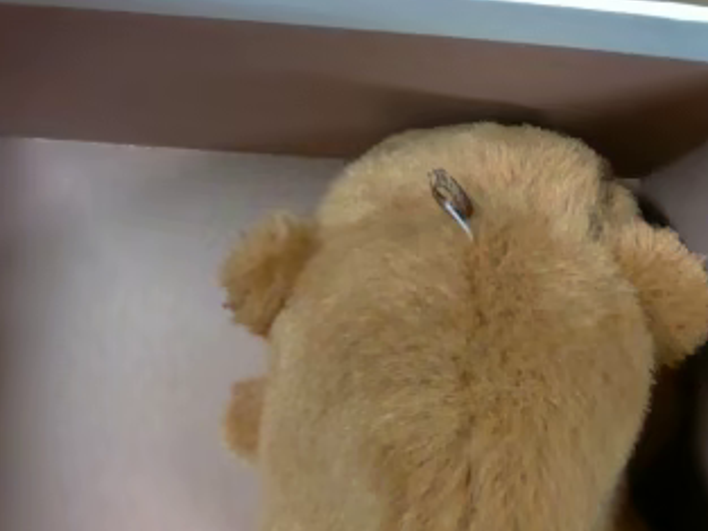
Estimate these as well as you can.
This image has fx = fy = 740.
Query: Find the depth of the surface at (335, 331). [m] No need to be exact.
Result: 0.09
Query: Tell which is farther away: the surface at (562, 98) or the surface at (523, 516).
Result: surface at (562, 98)
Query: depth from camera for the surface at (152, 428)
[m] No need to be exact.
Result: 0.17
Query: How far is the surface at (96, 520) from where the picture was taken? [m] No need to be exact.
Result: 0.17
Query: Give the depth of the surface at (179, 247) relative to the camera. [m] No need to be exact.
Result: 0.17
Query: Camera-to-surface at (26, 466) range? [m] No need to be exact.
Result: 0.17
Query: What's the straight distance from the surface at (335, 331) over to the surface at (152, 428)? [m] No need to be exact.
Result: 0.10
